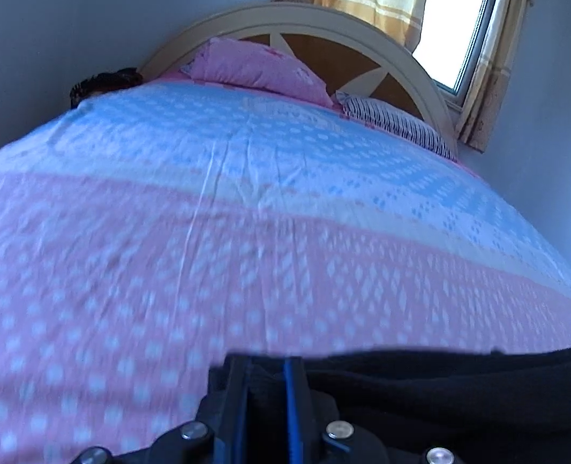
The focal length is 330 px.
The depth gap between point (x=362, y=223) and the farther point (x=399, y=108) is 134.4 cm.
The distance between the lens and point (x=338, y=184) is 50.0 cm.
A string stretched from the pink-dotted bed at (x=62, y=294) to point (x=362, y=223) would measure 33.5 cm.
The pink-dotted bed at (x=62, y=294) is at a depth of 17.4 cm.
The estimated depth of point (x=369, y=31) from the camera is 152.0 cm.
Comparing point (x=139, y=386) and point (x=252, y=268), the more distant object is point (x=252, y=268).
